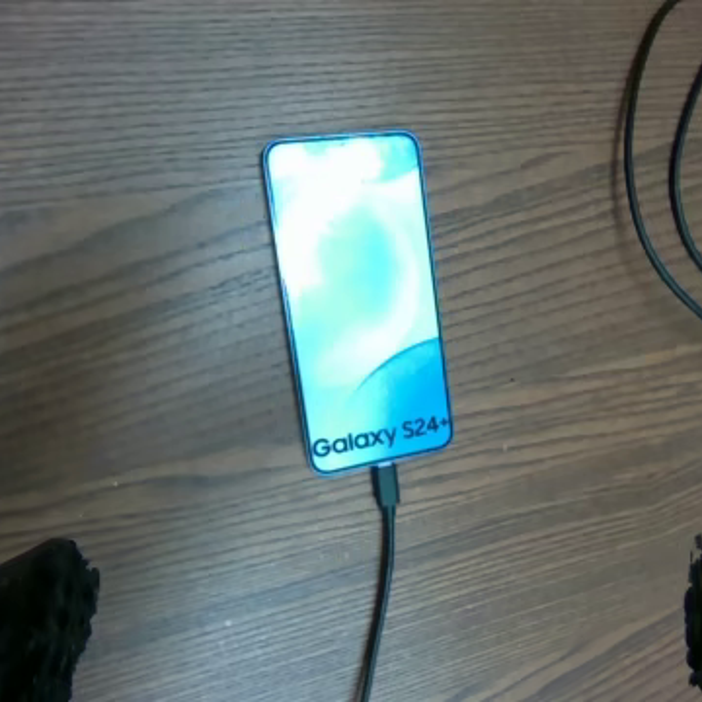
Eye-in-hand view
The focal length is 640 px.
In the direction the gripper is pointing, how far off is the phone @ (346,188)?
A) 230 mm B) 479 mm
A
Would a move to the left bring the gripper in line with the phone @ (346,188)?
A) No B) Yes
B
